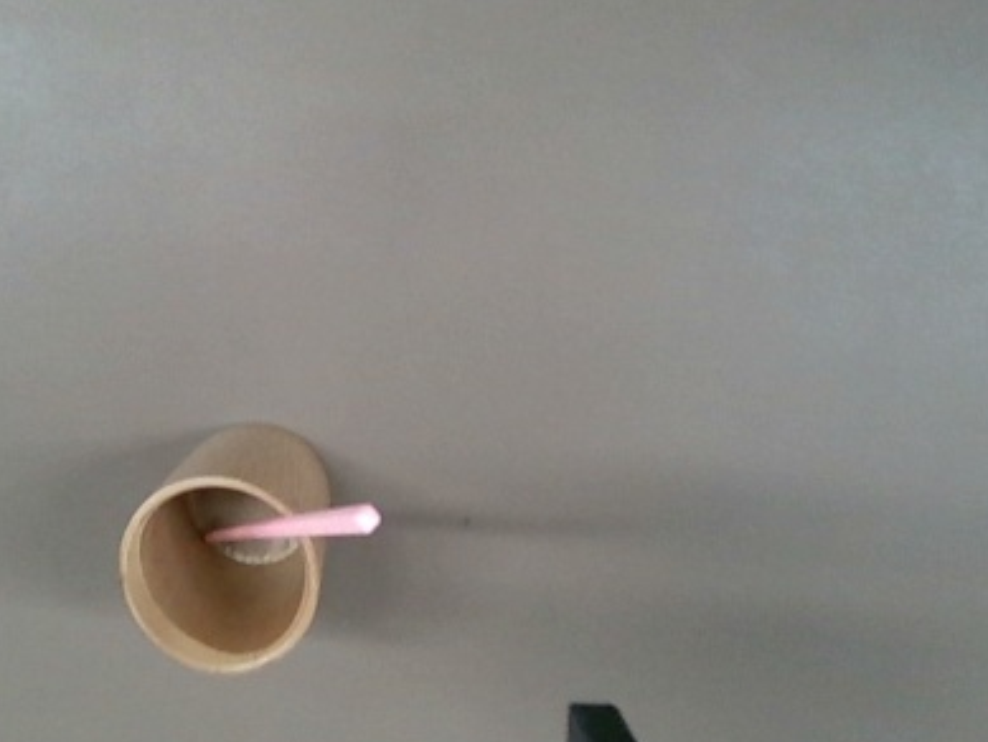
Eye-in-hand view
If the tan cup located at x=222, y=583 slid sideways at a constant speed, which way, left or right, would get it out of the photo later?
right

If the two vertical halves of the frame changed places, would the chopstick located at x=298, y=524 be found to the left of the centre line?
no

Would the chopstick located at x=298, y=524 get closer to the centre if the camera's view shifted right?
no

